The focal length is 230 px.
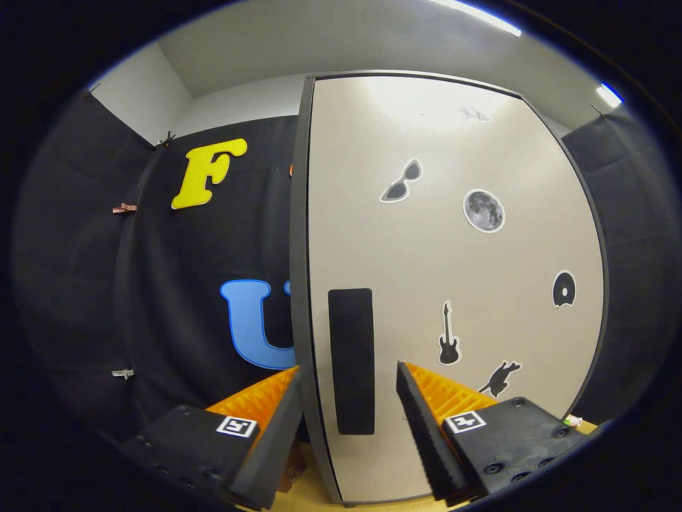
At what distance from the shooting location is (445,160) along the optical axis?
0.542ft

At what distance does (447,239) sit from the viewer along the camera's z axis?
0.499 ft

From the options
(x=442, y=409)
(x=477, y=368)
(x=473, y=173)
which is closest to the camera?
(x=442, y=409)

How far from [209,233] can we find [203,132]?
1.970 ft

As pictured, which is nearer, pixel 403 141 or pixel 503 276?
pixel 503 276

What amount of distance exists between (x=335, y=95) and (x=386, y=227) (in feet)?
0.602

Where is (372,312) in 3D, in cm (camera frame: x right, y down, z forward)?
(2.1, 4.2, 14.6)

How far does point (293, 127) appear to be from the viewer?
75.6 cm

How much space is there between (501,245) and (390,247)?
0.091 metres

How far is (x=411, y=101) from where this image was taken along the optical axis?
185 millimetres

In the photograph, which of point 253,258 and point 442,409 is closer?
point 442,409

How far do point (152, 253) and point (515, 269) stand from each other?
1.031 m

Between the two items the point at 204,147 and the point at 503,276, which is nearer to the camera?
the point at 503,276

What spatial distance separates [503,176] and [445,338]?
0.168 m

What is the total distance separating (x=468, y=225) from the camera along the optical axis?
0.501 feet

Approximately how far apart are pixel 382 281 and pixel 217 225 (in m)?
0.726

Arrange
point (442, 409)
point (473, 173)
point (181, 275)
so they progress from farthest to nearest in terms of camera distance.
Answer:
point (181, 275) → point (473, 173) → point (442, 409)

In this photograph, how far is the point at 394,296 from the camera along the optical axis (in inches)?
5.81

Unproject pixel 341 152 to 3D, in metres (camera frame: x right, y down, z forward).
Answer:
(0.000, -0.097, 0.172)

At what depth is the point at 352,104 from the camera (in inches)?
7.34

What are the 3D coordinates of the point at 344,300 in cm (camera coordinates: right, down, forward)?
(0.3, 3.3, 14.8)

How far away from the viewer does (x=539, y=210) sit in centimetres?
14.8

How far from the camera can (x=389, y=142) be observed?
0.172m
